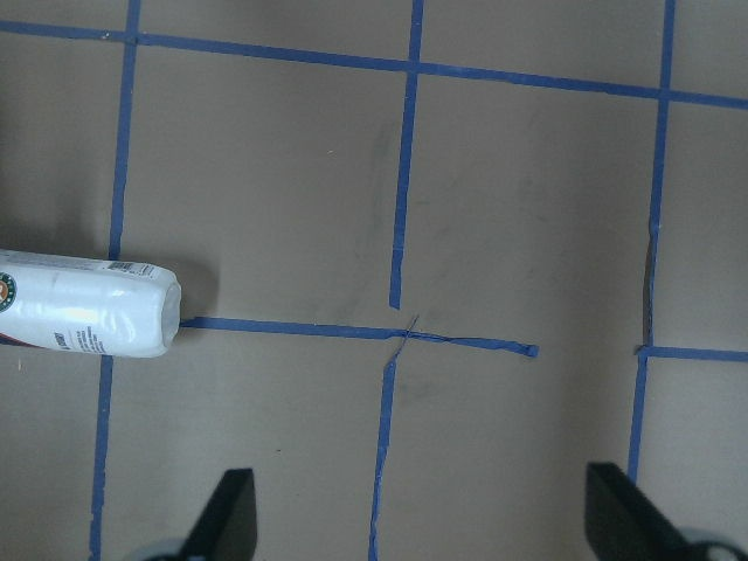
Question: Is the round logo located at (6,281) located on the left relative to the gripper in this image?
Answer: Yes

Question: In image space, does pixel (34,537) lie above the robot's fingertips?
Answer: No

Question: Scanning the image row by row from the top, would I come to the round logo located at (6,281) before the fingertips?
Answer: Yes

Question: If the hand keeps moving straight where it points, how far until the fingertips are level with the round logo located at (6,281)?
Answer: ~233mm

